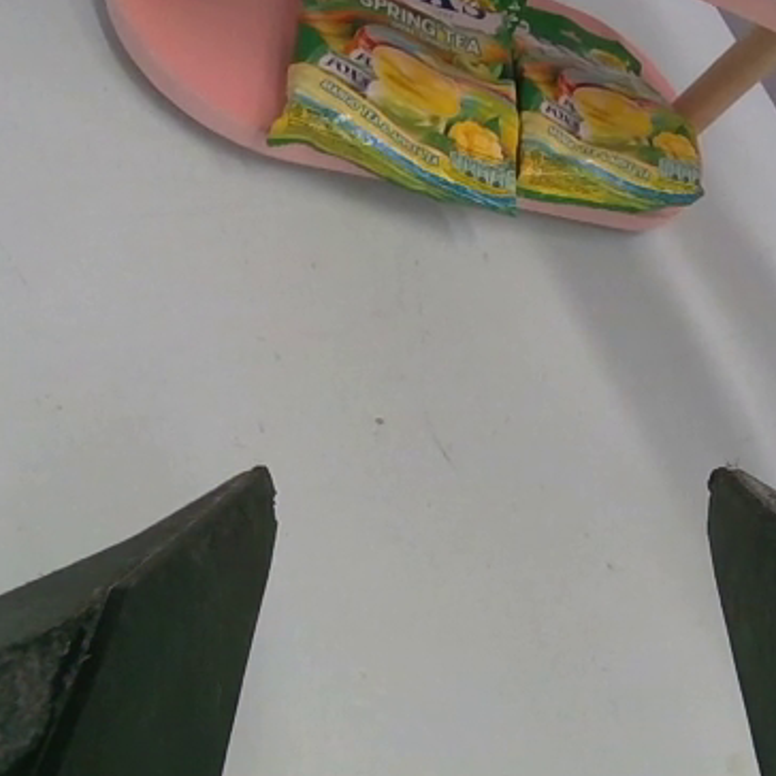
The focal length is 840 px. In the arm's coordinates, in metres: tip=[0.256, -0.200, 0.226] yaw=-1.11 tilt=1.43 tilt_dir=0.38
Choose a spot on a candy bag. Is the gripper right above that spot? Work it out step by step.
Candy bag: at (401, 62)
Spot straight below the gripper: (198, 684)
Error right in the image ≈ 0.035 m
Error up in the image ≈ 0.297 m
Image right, in the arm's axes = (cos(yaw), sin(yaw)) = (cos(-1.11), sin(-1.11)) = (0.445, -0.896)
Image up, in the arm's axes = (-sin(yaw), cos(yaw)) = (0.896, 0.445)
Move = error right * image right + error up * image up = 0.035 * (0.445, -0.896) + 0.297 * (0.896, 0.445) = (0.282, 0.101) m
New position = tip + move = (0.256, -0.200) + (0.282, 0.101) = (0.538, -0.099) m
Distance to move = sqrt(0.282^2 + 0.101^2) = 0.300 m
Lined up (within 0.02 m)? 0.300 >= 0.02, so no
